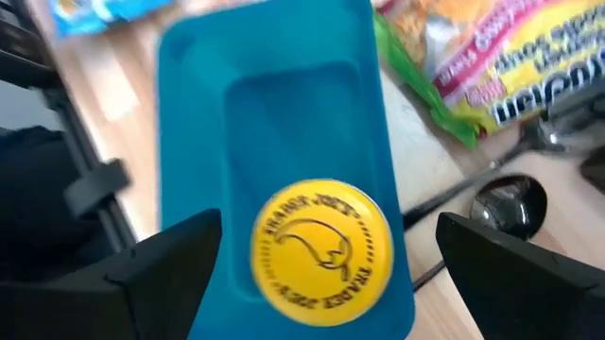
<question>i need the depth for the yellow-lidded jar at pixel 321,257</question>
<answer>~9.9 centimeters</answer>
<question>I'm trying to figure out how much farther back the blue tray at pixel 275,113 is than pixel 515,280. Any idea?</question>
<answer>~16.1 centimeters</answer>
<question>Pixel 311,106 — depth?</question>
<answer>~22.9 centimeters</answer>
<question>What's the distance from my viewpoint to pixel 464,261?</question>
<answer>~9.1 centimeters</answer>
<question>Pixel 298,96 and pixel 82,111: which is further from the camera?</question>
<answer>Pixel 82,111</answer>
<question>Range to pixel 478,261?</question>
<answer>~8.5 centimeters</answer>
